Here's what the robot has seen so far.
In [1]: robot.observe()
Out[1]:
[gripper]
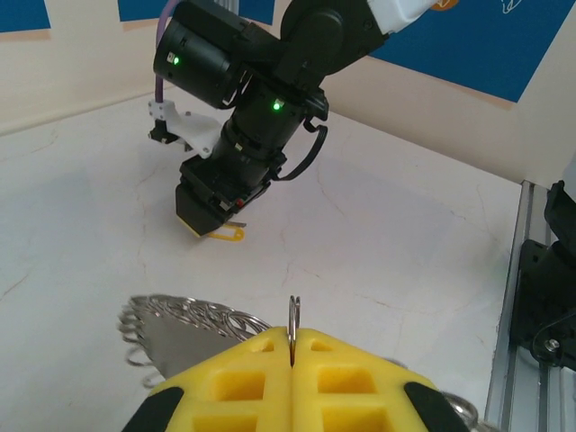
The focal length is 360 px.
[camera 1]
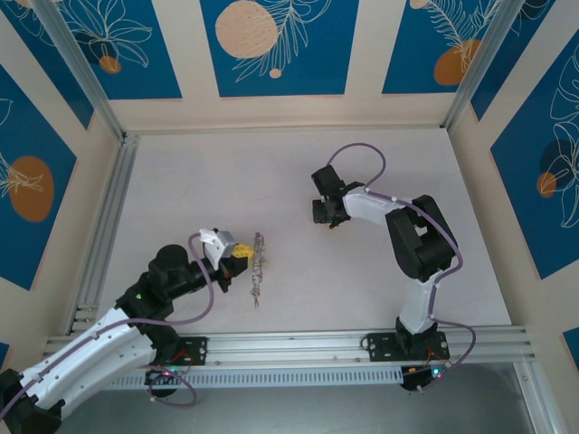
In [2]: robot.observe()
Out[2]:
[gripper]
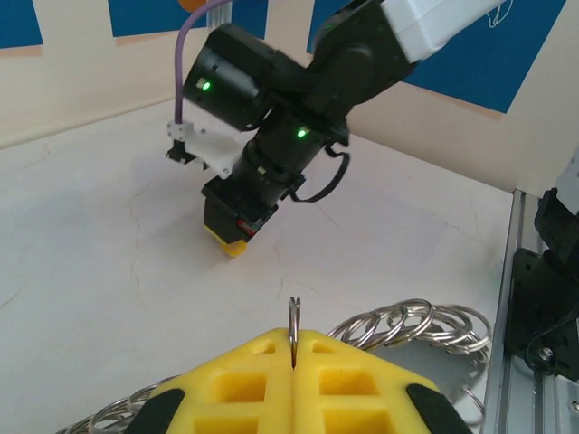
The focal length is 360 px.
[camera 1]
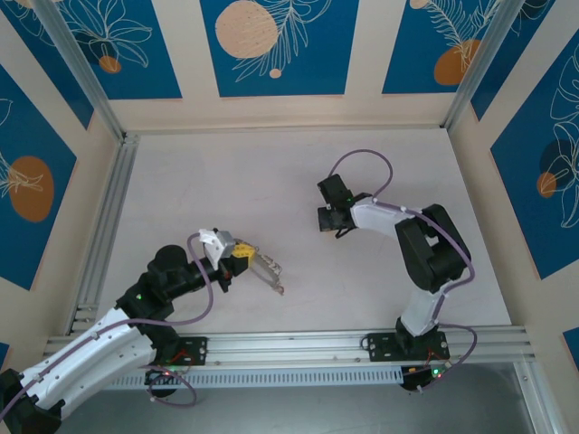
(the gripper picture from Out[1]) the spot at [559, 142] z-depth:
60.8 cm
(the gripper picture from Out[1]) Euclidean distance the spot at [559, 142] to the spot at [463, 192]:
19.5 cm
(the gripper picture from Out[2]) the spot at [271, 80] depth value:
27.2 cm
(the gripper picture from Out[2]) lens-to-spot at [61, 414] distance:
26.7 cm
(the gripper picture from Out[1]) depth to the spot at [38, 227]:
39.6 cm
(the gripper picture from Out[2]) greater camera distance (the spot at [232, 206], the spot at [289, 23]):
The spot at [289, 23]
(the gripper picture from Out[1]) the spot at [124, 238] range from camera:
40.3 cm
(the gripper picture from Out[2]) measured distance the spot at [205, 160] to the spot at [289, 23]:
55.8 cm
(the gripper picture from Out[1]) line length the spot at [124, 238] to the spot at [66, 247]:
5.9 cm
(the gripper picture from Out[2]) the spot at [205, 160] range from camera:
35.0 cm
